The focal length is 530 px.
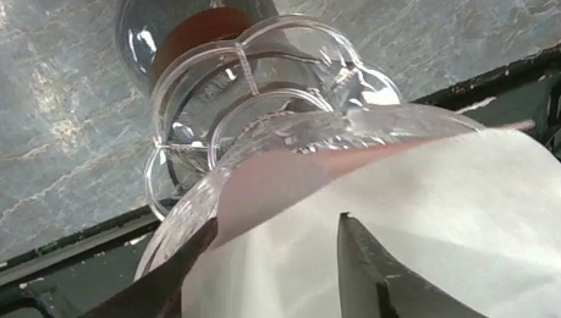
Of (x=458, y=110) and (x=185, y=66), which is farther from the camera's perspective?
(x=458, y=110)

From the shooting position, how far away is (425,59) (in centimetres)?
36.0

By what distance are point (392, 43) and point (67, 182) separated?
0.733 ft

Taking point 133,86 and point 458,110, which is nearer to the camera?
point 133,86

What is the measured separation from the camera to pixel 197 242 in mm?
116

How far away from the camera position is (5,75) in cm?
27.9

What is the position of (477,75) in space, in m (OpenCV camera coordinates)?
(0.144, -0.061, 0.383)

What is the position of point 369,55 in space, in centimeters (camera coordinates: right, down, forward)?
(5.8, -6.8, 34.5)

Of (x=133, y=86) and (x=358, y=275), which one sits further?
(x=133, y=86)

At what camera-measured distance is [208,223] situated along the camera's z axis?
0.13m

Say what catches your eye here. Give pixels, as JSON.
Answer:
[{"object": "filter", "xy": [484, 219]}]

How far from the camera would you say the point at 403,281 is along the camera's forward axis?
95 millimetres

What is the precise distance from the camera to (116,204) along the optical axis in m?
0.34

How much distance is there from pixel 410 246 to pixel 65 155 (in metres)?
0.25

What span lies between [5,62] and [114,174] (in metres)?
0.09

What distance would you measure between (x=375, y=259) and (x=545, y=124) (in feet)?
1.26

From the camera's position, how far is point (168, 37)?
0.877 feet

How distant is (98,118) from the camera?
307 millimetres
